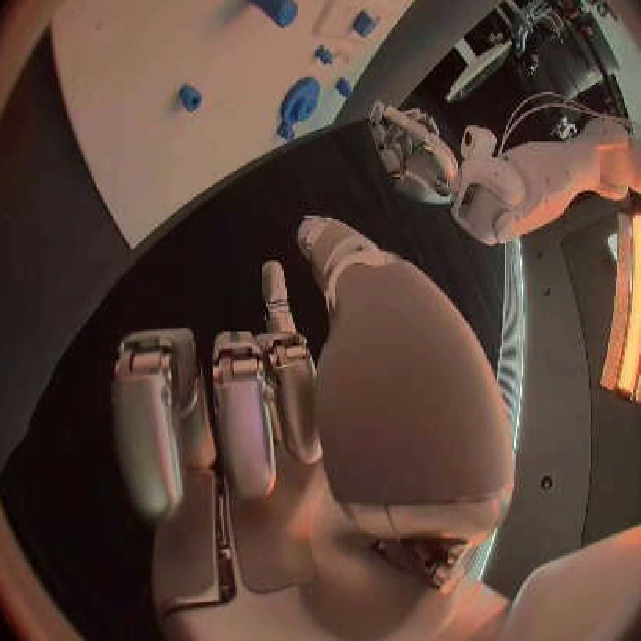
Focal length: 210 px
**Depth to pixel x=470, y=264, please. Tell me briefly.**
The camera is 126.4 cm from pixel x=470, y=264.

**What's the depth to pixel x=329, y=96? Tell me briefly.**
26.8 cm from the camera.

**Which is further into the scene, pixel x=420, y=223 or pixel x=470, y=267? Tell me briefly.**
I'd go with pixel x=470, y=267.

**Which one is more in the foreground, pixel x=436, y=260 or pixel x=511, y=289? Tell me briefly.**
Pixel x=436, y=260, I think.

**distance from pixel x=470, y=267 to pixel x=420, y=223? Tell me briefly.**
Around 57.5 cm.

**What distance separates pixel x=271, y=99 from pixel x=511, y=289? Tell me briefly.**
Looks like 226.8 cm.

